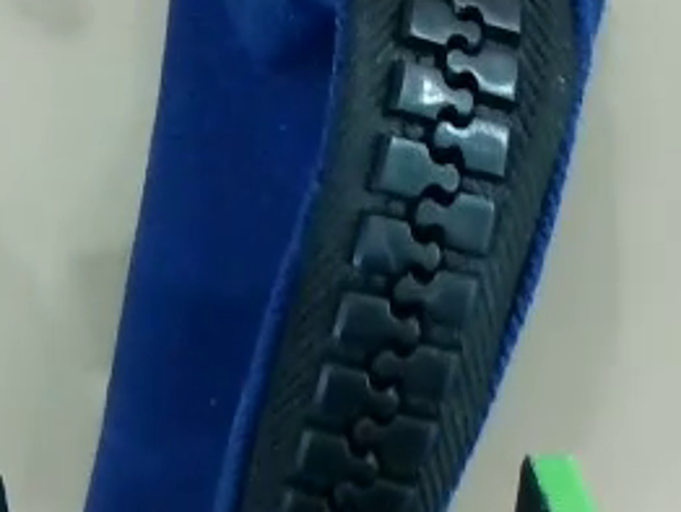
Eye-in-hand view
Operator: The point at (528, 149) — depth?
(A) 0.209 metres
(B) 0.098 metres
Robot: B
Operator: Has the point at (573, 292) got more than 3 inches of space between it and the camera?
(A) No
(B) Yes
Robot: B
